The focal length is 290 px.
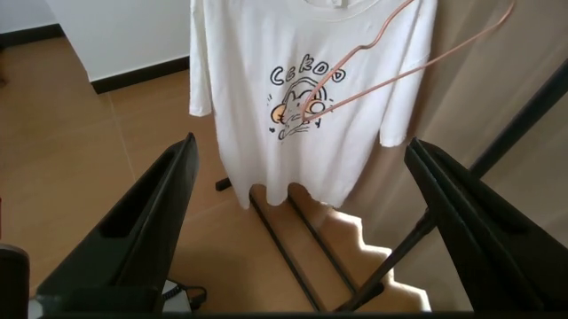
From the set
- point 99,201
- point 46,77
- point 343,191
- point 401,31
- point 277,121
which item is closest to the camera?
point 401,31

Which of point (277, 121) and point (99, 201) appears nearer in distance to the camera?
point (277, 121)

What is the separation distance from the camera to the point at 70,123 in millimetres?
1600

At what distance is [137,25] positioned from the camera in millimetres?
1647

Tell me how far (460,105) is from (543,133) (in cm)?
17.5

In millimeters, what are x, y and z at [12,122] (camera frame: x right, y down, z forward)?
(-1518, -224, 1560)

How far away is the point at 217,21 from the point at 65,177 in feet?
4.338

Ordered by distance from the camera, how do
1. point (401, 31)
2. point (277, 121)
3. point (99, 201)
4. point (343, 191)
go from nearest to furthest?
1. point (401, 31)
2. point (277, 121)
3. point (343, 191)
4. point (99, 201)

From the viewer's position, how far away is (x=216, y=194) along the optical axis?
1.430 metres

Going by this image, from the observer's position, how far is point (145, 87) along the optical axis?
6.103 feet

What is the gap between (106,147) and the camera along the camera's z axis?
1.517 metres

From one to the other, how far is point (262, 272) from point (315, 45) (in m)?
0.957

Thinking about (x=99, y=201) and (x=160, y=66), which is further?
(x=160, y=66)

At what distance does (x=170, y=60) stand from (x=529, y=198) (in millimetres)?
2002

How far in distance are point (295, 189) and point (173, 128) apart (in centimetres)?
80.2

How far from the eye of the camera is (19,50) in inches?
78.00

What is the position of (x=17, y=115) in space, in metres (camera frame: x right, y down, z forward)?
(-1.528, -0.270, 1.597)

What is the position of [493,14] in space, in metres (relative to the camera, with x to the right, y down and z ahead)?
(0.399, -0.281, 0.530)

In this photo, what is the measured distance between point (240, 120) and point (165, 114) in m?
1.170

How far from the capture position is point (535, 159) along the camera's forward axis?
575mm

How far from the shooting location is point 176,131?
1.644 m

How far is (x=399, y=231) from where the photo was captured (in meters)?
1.097

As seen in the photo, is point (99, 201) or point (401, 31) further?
point (99, 201)
